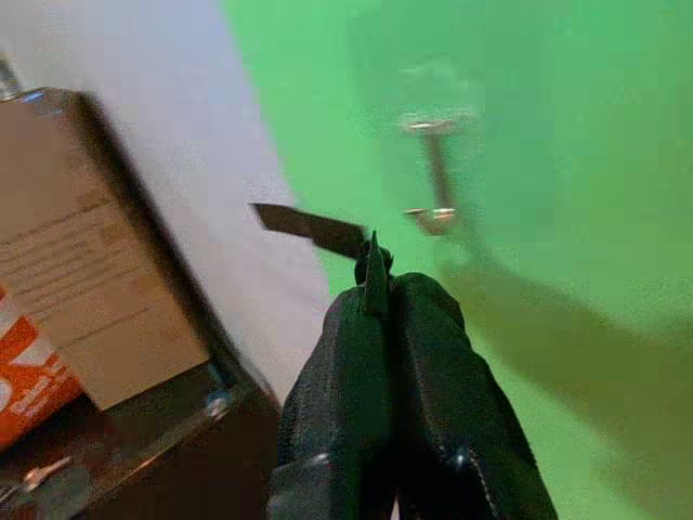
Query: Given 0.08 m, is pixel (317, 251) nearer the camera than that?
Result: no
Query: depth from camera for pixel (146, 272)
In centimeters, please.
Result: ~54.7 cm
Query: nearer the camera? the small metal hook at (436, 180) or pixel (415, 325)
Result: pixel (415, 325)
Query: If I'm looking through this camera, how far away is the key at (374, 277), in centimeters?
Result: ~9.1 cm
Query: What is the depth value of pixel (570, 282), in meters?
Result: ~0.094 m
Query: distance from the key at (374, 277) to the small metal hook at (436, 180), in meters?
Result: ~0.034 m
